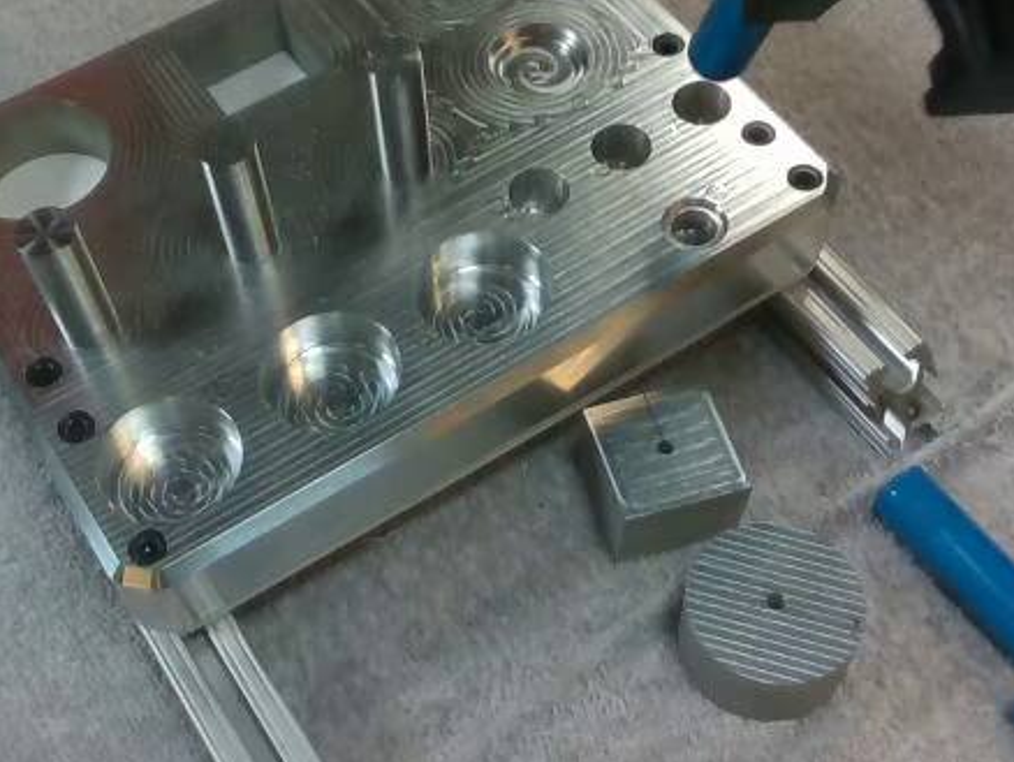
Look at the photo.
Which sideways nudge to the blue cylinder near <1001, 601> is the risky one with the grey disc near <776, 601> nearby, right or left from the camera's view? Format: JSON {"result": "left"}
To have a horizontal scan of the image reach the grey disc near <776, 601> before the blue cylinder near <1001, 601>, should it begin at the left or right edge? Format: JSON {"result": "left"}
